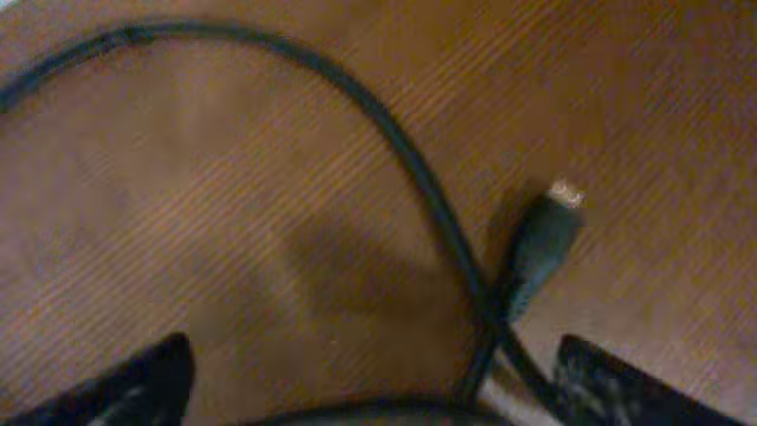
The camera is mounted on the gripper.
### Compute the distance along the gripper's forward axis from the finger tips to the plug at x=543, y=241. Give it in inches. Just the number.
1.5

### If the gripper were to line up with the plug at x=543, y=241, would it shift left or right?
right

